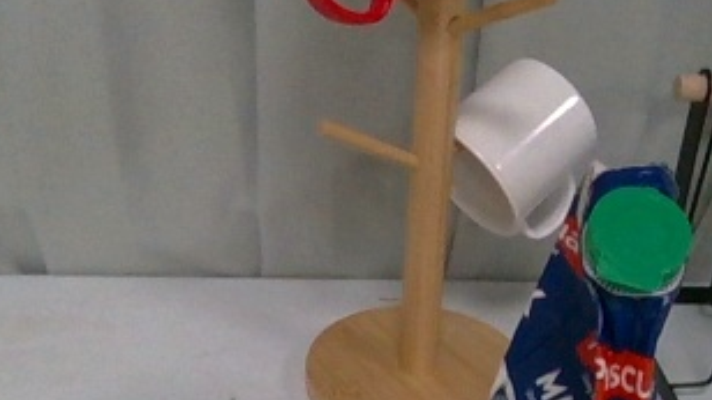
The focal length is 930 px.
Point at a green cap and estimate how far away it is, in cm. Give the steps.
Pixel: (636, 234)
Edge pixels: (586, 240), (690, 240)
Span in the image = 690 - 586 = 104 px
Physical span ≈ 2.9 cm
Depth = focal length × physical span / span in the image = 930 × 2.9 / 104 = 25.9 cm
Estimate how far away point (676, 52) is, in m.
0.527
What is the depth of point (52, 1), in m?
0.496
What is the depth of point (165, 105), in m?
0.537
